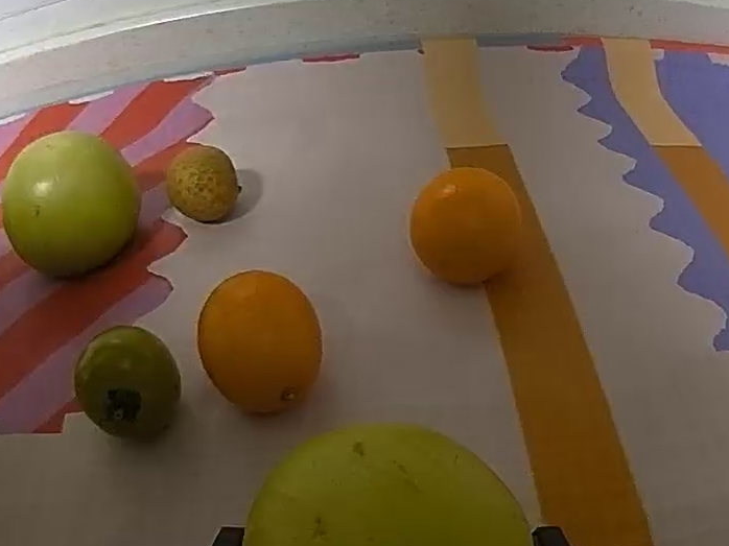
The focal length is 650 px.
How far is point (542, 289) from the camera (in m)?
0.19
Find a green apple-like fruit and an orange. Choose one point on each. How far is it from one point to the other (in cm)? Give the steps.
Green apple-like fruit: pixel (69, 189), depth ≈ 18.2 cm
Orange: pixel (255, 335), depth ≈ 14.9 cm
Gap in the image plane ≈ 8.6 cm
Depth gap = 18.2 - 14.9 = 3.3 cm
Distance = sqrt(gap in the image plane^2 + depth gap^2) = sqrt(8.6^2 + 3.3^2) = 9.2 cm
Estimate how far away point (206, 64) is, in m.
0.27
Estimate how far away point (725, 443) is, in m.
0.15
